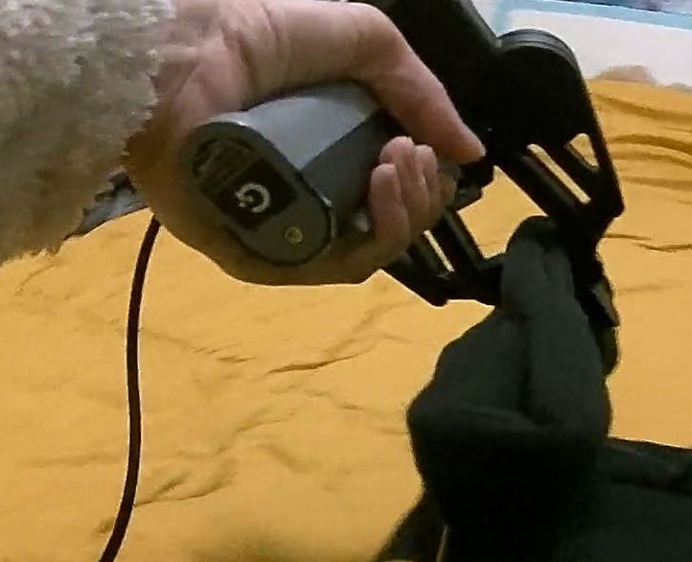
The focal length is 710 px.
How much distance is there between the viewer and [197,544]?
0.363 metres

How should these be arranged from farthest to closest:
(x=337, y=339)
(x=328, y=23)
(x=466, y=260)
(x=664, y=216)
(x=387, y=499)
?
(x=664, y=216) > (x=337, y=339) > (x=387, y=499) > (x=466, y=260) > (x=328, y=23)

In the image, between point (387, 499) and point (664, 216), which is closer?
point (387, 499)

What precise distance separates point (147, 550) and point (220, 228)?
21.5cm

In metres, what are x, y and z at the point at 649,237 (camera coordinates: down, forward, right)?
(-0.075, 1.037, 0.462)

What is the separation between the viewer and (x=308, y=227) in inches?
8.33

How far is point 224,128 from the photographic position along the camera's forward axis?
0.648ft

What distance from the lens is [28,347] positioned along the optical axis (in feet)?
1.872

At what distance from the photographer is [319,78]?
234mm

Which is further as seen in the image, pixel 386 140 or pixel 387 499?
pixel 387 499

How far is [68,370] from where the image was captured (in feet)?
1.759

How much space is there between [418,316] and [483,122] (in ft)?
1.289

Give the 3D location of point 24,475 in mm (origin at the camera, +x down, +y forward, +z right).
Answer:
(110, 401, -203)

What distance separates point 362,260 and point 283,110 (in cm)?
6.2

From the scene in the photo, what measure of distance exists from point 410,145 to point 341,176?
0.036 meters

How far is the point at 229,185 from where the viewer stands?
20.8 cm

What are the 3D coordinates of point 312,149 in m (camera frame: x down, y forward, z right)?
(-0.039, 0.210, -0.010)

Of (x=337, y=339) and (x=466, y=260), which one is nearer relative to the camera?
(x=466, y=260)

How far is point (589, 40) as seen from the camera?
191.7 cm

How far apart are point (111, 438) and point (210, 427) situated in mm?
69

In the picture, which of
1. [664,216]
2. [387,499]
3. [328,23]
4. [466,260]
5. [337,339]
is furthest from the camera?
[664,216]

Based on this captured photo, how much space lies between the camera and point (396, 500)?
0.412m

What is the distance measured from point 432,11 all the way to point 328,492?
0.911ft
